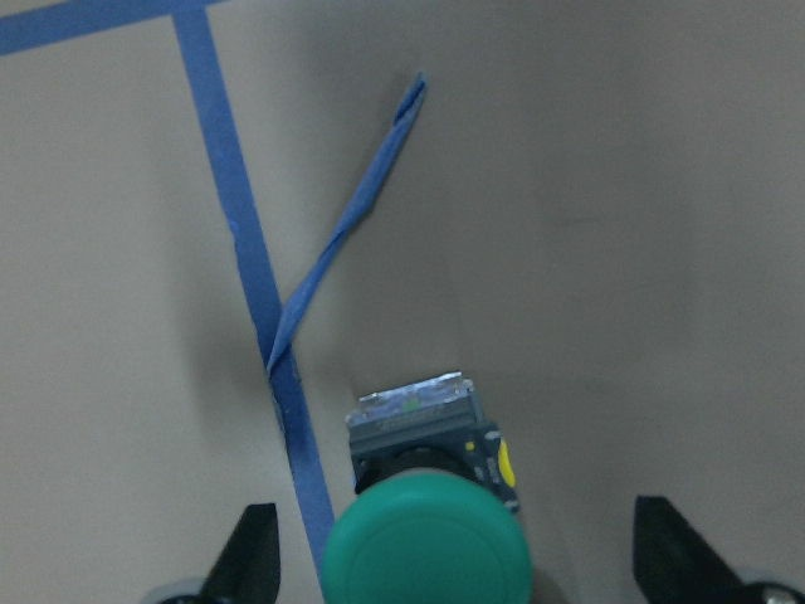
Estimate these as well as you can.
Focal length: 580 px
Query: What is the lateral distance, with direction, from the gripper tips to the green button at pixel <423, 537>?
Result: Left 0.9 cm.
